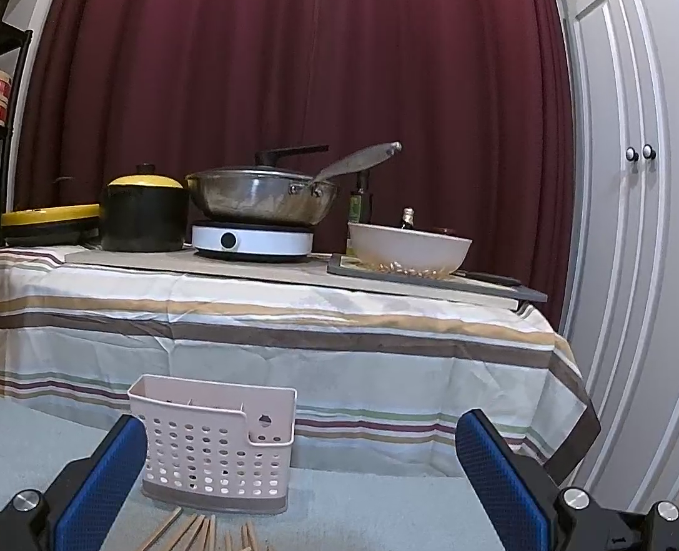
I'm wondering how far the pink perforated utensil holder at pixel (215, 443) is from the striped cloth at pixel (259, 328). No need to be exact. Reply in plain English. 222 mm
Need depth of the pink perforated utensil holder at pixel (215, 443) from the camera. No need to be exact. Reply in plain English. 365 mm from the camera.
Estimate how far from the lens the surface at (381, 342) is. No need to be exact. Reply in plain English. Roughly 562 mm from the viewpoint.
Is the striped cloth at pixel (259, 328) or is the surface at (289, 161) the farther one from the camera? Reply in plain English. The surface at (289, 161), by depth.
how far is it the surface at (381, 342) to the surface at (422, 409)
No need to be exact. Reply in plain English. Roughly 134 mm in a straight line.
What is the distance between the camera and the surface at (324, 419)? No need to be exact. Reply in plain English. I'd estimate 579 mm.
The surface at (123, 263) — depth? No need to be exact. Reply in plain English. 653 mm or so.
